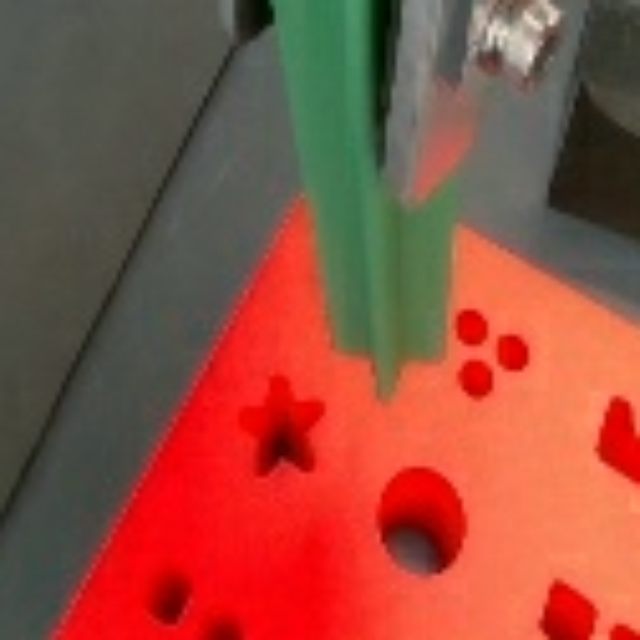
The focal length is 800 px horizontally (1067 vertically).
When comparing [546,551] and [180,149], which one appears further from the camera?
[180,149]

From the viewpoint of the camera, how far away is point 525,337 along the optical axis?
0.37 m

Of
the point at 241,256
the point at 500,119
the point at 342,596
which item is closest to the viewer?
the point at 342,596

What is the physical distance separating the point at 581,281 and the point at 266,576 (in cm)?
22.2

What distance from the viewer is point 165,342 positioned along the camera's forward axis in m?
0.42

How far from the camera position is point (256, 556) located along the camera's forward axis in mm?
327

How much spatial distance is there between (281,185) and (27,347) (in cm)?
16.0

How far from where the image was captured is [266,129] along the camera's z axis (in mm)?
483

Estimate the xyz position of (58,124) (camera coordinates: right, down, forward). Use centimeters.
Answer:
(-13.8, -7.8, 41.0)

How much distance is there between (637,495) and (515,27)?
10.48 inches

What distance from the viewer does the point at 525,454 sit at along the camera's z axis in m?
0.35

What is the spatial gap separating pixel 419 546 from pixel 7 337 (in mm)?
210

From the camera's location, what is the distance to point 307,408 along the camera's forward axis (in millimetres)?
359

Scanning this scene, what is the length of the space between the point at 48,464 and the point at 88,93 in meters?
0.15

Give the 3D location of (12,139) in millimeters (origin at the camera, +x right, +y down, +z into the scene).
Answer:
(-155, -68, 392)

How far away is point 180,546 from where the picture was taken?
1.080 ft

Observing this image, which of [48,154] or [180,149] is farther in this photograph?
[180,149]

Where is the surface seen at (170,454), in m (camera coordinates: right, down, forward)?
(-0.065, 0.043, 0.344)

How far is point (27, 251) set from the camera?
0.39 m

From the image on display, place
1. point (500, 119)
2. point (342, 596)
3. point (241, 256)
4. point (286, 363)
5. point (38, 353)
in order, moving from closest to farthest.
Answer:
point (342, 596), point (286, 363), point (38, 353), point (241, 256), point (500, 119)

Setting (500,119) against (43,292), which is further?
(500,119)

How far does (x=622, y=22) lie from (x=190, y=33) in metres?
0.26

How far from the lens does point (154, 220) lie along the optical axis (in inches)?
17.90
